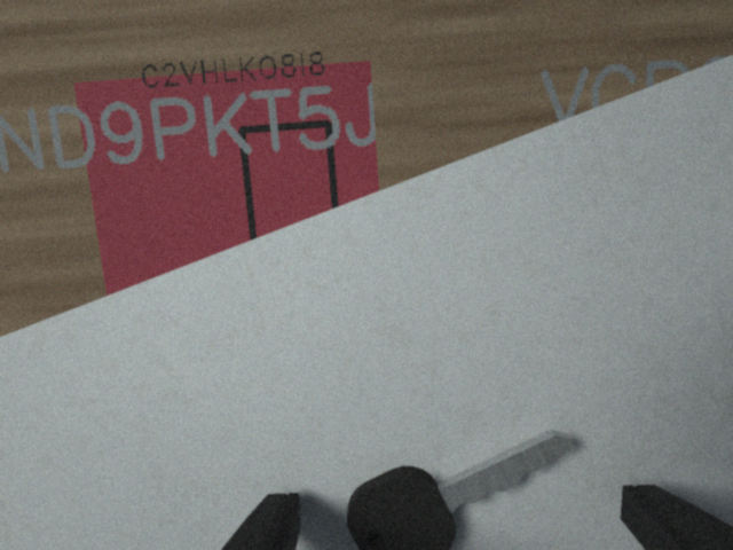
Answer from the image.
<question>pointing at the key near x=432, y=503: required horizontal and vertical move</question>
<answer>Left by 0.006 metres / up by 0.001 metres.</answer>
<question>Distance and direction, both horizontal and vertical, from the gripper's aim to the spot at pixel x=549, y=118?
1. right by 0.017 metres / down by 0.084 metres
2. right by 0.017 metres / up by 0.084 metres</question>
<answer>2</answer>
<question>Is the pointing axis of your fingers within 0.05 metres of the spot at pixel x=397, y=50?
1. Yes
2. No</question>
<answer>2</answer>
<question>from the fingertips, is the spot at pixel x=469, y=83 under 0.04 metres away
1. Yes
2. No</question>
<answer>2</answer>
<question>Robot, how far forward along the approach axis is the spot at pixel x=397, y=50 from your fingertips?</question>
<answer>0.006 metres.</answer>
<question>Along the approach direction, how far must the gripper still advance to reach the spot at pixel x=549, y=118?</question>
<answer>0.006 metres.</answer>
